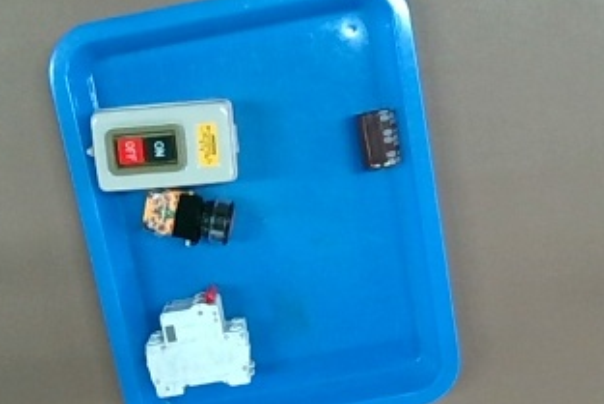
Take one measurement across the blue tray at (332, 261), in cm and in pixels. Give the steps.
True size ≈ 26.1 cm
Edge pixels: (87, 243), (433, 180)
Apparent size = √((433 − 87)² + (243 − 180)²) = 352 px
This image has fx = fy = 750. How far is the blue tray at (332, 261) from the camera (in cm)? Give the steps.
Distance = focal length × true size ÷ apparent size = 750 × 26.1 ÷ 352 = 55.6 cm
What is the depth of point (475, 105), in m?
0.57
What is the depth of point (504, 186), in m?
0.58
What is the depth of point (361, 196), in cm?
58.3
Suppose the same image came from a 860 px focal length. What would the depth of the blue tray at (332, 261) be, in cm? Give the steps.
Distance = focal length × true size ÷ apparent size = 860 × 26.1 ÷ 352 = 63.8 cm
